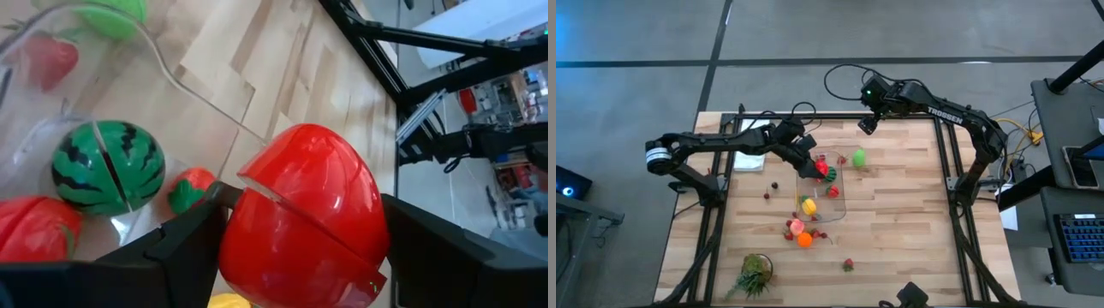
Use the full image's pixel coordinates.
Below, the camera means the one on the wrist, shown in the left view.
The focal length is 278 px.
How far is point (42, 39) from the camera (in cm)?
18.1
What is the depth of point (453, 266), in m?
0.07
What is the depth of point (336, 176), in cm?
7.9
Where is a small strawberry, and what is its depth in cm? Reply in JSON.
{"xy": [190, 186], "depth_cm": 20.1}
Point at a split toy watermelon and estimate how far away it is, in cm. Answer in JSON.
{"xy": [108, 167], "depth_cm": 15.7}
